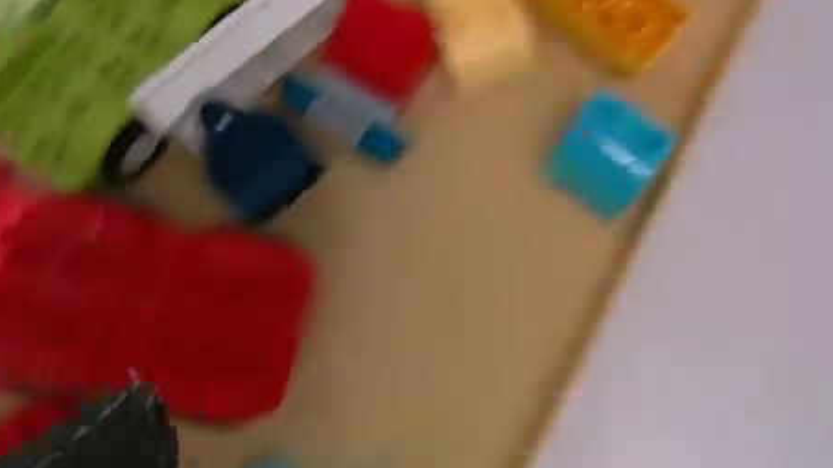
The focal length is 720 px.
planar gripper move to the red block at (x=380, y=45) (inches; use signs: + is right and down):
-1.8, 0.0
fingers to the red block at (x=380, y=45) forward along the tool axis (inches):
6.8
